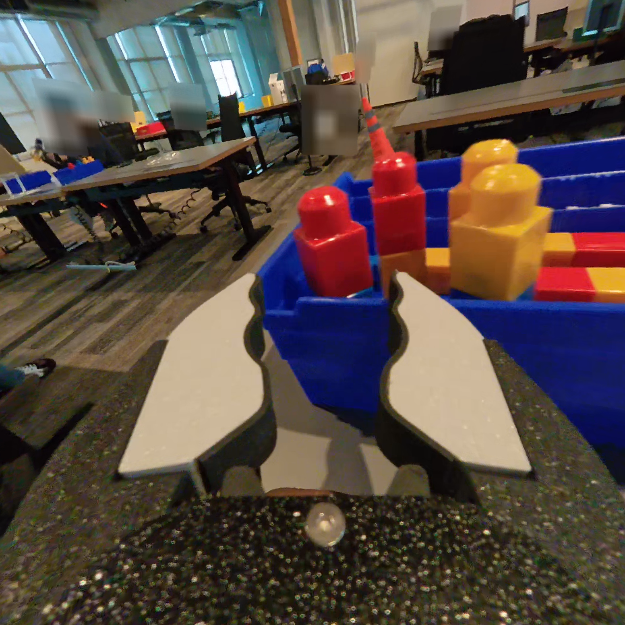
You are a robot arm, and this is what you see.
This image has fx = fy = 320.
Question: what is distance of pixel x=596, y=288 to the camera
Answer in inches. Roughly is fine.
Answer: 8 in

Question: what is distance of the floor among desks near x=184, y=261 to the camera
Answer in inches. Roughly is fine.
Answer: 103 in

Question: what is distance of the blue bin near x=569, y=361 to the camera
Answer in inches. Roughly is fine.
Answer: 5 in

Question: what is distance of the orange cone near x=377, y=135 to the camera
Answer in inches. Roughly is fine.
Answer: 119 in

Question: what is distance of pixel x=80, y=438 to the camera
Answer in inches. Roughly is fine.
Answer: 3 in

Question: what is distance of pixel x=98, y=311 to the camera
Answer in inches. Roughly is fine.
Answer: 89 in

